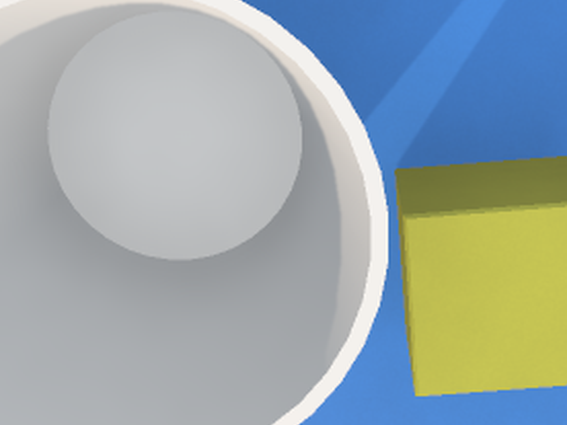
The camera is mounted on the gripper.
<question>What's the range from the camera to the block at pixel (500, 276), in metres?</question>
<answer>0.261 m.</answer>
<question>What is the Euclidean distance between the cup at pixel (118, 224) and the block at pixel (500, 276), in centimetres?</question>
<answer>9.1 cm.</answer>
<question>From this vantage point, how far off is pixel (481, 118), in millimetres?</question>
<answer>292 mm.</answer>
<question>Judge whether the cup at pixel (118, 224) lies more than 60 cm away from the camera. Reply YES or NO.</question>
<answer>NO.</answer>
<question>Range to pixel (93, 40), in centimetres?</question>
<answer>28.7 cm.</answer>
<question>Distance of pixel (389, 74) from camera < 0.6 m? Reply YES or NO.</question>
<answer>YES.</answer>
